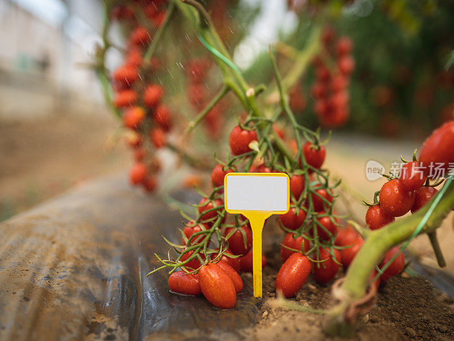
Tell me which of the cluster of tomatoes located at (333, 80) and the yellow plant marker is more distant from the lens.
The cluster of tomatoes

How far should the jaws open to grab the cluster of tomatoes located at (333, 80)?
7.6 centimeters

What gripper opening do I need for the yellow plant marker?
6.0 centimeters

